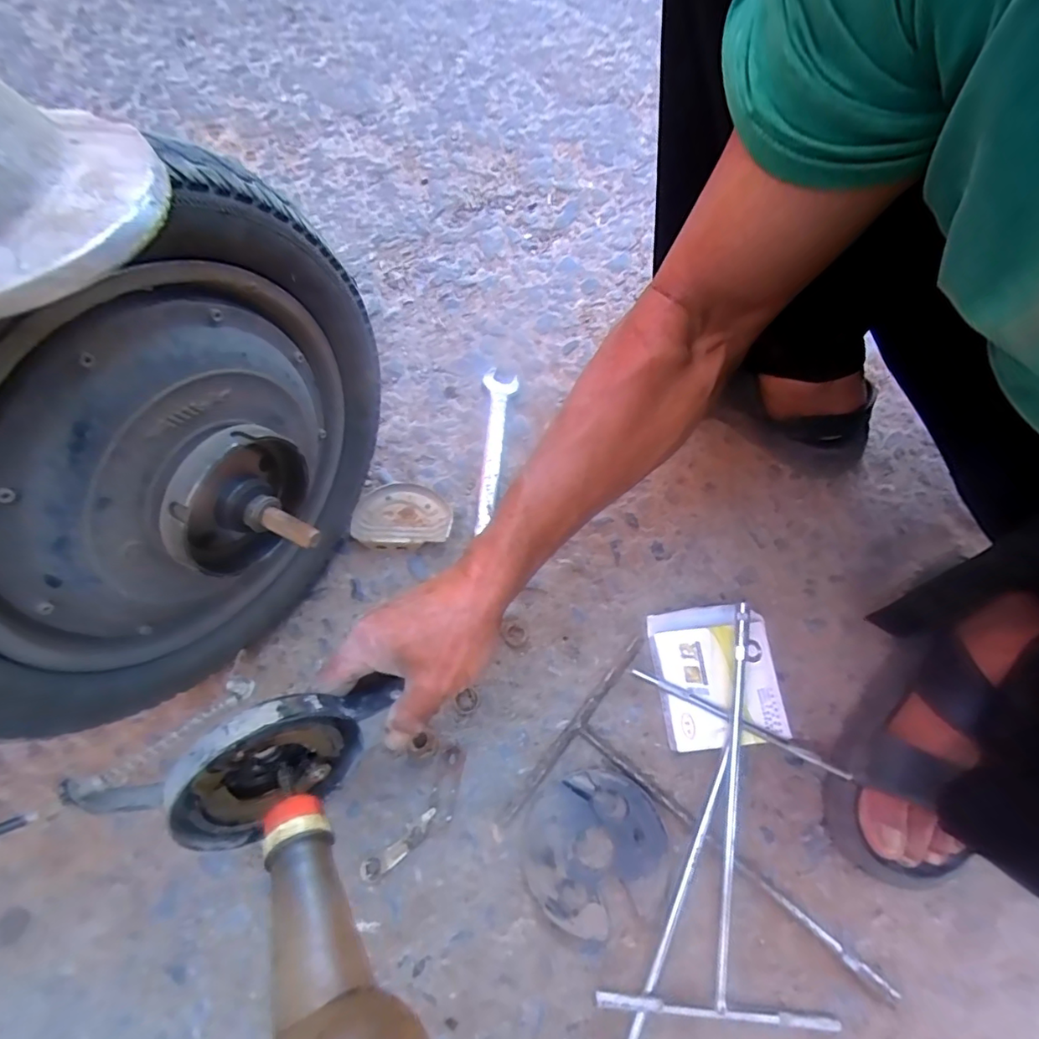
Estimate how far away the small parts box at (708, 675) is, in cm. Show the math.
Edge pixels: (690, 608), (720, 749)
Real span across the line of sight ≈ 12.4 cm
Span in pixels = √((720 − 690)² + (749 − 608)²) = 144 px
Focal length ≈ 540 px
Distance = focal length × real span ÷ span in pixels = 540 × 12.4 ÷ 144 = 46.5 cm
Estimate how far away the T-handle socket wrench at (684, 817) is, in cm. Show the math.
Edge pixels: (631, 644), (896, 1004)
Real span across the line of sight ≈ 34.9 cm
Span in pixels = √((896 − 631)² + (1004 − 644)²) = 447 px
Distance = focal length × real span ÷ span in pixels = 540 × 34.9 ÷ 447 = 42.2 cm
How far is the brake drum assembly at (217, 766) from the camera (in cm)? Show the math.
Edge pixels: (82, 810), (401, 682)
Real span across the line of sight ≈ 20.7 cm
Span in pixels = √((401 − 82)² + (810 − 682)²) = 344 px
Distance = focal length × real span ÷ span in pixels = 540 × 20.7 ÷ 344 = 32.5 cm
